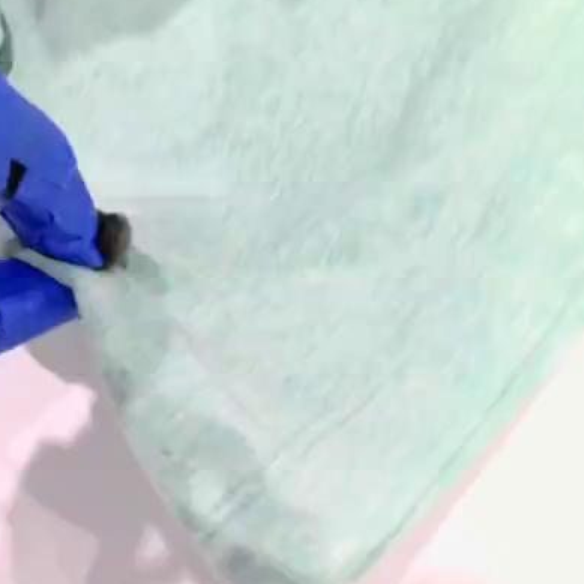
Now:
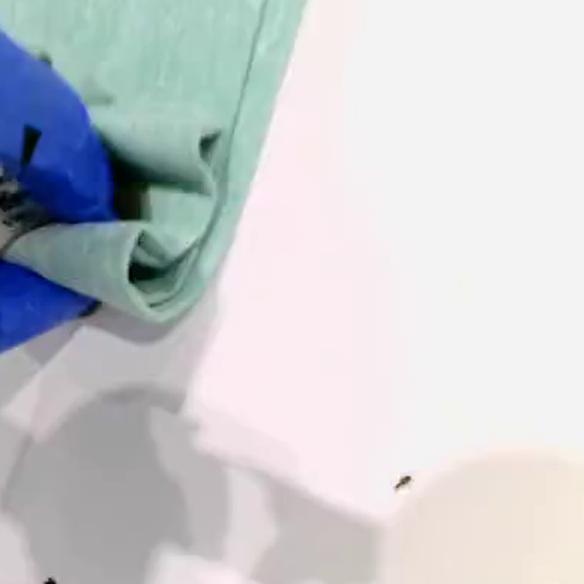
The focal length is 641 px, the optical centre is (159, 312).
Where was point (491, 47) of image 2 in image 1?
out of view
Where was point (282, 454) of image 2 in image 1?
out of view
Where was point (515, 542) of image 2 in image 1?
out of view
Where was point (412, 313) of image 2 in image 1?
out of view
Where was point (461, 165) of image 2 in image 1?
out of view
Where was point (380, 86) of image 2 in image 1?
out of view
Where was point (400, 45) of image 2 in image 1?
out of view
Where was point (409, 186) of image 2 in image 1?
out of view
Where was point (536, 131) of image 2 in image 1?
out of view
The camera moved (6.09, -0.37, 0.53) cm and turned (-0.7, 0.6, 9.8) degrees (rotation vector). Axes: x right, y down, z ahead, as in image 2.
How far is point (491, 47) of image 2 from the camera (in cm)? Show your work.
In image 1: out of view, so can't triangulate
Estimated depth ≈ 8.2 cm
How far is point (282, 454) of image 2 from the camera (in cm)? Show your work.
In image 1: out of view, so can't triangulate
Estimated depth ≈ 9.2 cm
